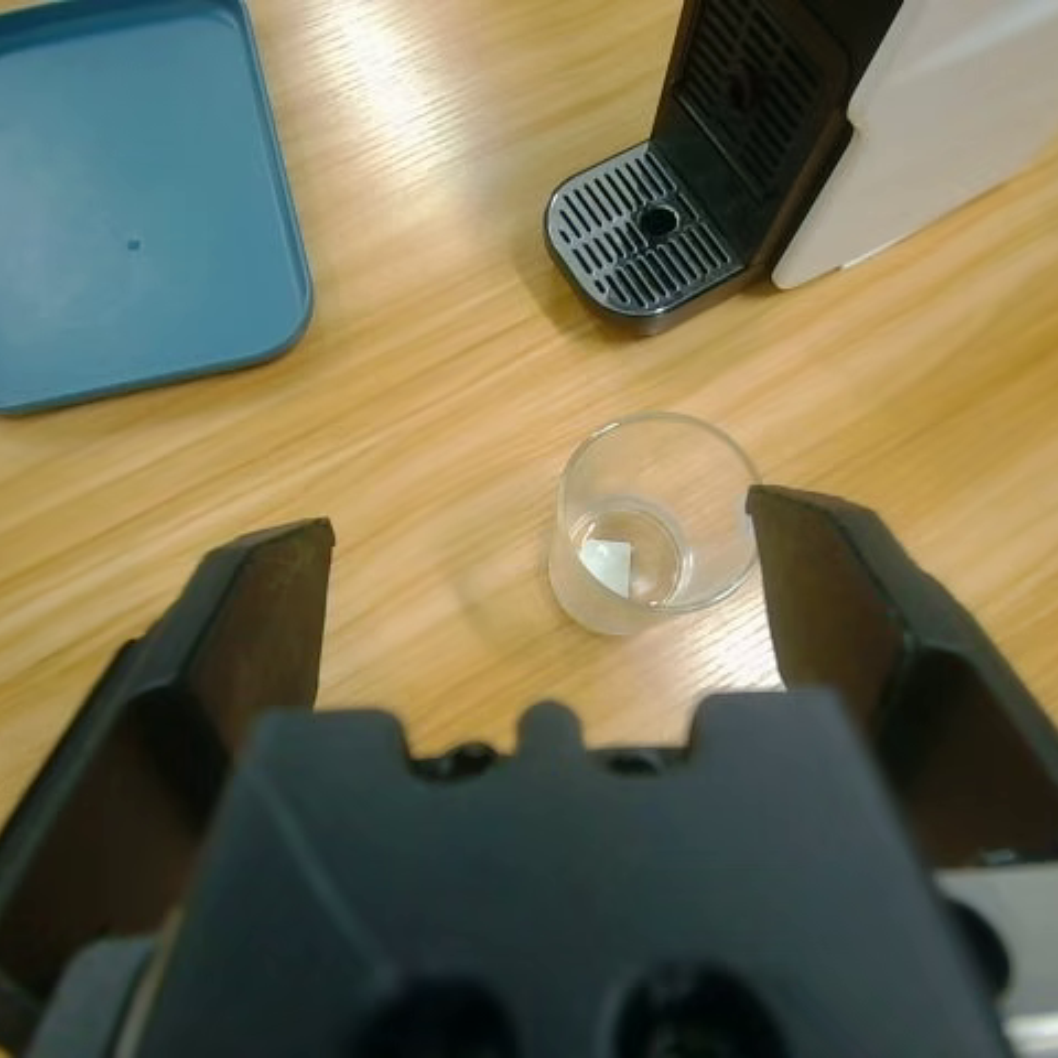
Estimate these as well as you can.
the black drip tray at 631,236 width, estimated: 7.0 cm
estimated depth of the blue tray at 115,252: 31.6 cm
